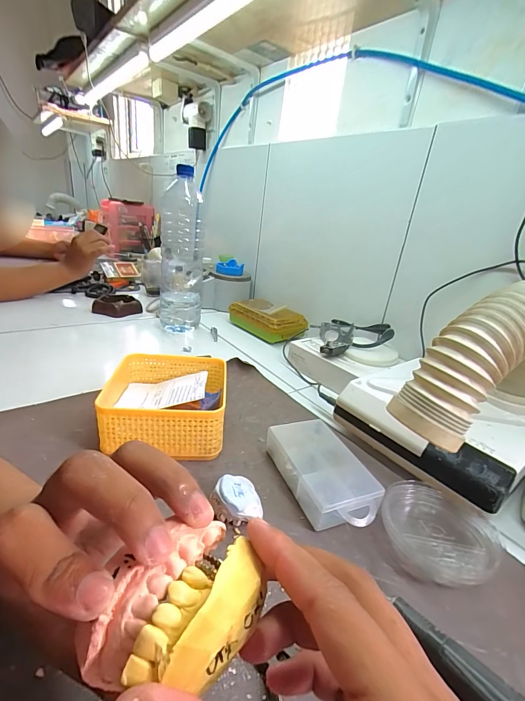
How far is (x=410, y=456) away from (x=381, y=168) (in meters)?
0.524

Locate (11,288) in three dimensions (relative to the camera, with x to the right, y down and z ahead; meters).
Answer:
(-0.568, -0.139, 0.748)

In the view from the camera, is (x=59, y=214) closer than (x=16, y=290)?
No

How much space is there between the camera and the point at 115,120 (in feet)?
4.691

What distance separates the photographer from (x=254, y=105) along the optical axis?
800 mm

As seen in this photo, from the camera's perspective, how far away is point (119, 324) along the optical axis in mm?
726

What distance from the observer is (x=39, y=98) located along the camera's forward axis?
1.525m

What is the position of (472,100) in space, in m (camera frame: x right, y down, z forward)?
(0.269, -0.319, 0.424)

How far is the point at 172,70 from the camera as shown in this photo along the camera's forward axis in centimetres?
81.9

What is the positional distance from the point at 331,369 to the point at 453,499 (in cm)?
25.2

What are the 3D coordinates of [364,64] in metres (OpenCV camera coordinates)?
(0.172, -0.481, 0.557)

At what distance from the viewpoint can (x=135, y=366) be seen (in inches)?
17.12

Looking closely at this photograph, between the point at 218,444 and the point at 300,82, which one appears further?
the point at 300,82

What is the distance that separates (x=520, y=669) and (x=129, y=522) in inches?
10.93

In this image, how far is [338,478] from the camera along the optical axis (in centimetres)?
31.8

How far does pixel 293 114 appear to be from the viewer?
0.742 metres

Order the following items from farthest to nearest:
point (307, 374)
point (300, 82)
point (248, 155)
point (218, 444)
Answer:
point (248, 155) > point (300, 82) > point (307, 374) > point (218, 444)

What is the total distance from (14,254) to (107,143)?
829 mm

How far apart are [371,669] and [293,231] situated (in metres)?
0.922

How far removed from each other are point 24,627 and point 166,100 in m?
1.257

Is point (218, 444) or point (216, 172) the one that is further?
point (216, 172)

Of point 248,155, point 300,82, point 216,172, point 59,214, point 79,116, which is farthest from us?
point 59,214

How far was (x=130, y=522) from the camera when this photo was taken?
0.123m
